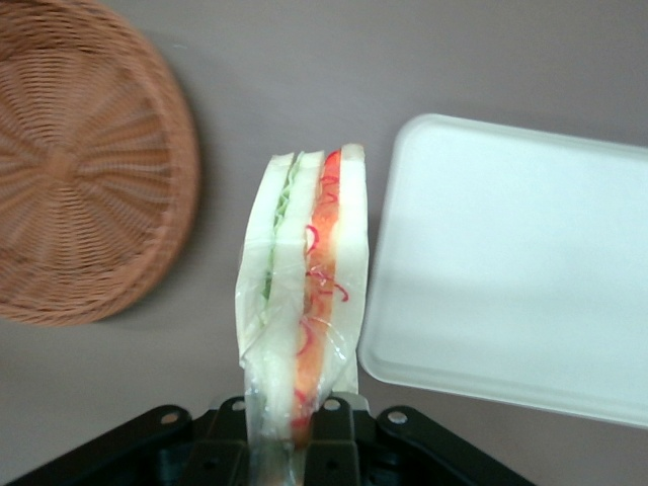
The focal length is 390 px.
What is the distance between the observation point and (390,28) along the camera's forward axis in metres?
0.36

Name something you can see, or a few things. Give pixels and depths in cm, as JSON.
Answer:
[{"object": "cream tray", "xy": [516, 273], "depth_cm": 37.9}, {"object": "sandwich", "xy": [304, 294], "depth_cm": 13.0}, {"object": "reddish-brown basket", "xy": [81, 163], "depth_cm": 37.7}]

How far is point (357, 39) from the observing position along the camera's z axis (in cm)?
36.1

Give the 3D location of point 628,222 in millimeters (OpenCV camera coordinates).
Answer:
(284, -25, 368)

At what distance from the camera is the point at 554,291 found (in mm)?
379

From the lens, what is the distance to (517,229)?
1.225ft

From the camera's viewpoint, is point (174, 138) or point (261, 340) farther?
point (174, 138)

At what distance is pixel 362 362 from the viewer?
40.0cm

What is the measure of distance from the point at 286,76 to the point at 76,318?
0.30m

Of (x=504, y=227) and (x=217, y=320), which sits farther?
(x=217, y=320)

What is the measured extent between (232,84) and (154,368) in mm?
302

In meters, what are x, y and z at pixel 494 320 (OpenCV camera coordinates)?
(0.166, 0.071, 0.386)

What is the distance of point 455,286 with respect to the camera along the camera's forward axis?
38.4 cm

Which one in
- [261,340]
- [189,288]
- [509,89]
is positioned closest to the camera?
[261,340]

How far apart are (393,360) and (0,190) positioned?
16.74 inches

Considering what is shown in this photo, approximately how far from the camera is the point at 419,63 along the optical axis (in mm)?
361

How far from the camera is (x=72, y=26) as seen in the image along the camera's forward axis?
33.6 centimetres

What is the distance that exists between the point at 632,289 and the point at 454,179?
0.20m
